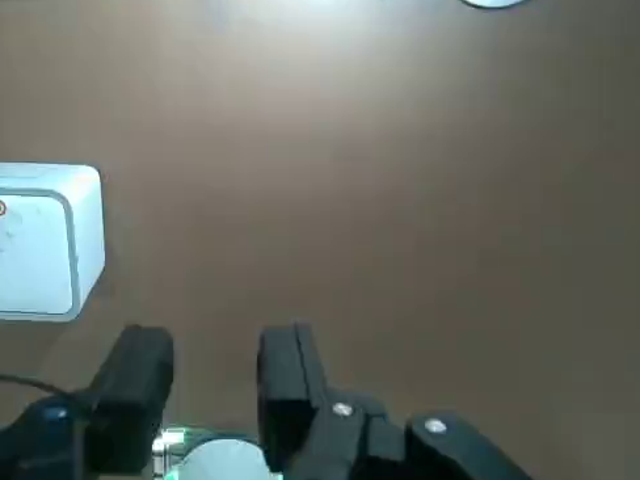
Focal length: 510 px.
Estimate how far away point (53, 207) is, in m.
0.50
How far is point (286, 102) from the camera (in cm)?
58.4
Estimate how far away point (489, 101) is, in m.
0.58
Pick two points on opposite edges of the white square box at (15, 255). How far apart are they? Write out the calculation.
Physical size ≈ 17.3 cm
Endpoints: (15, 163), (15, 320)
Size in the image = 320 − 163 = 157 px
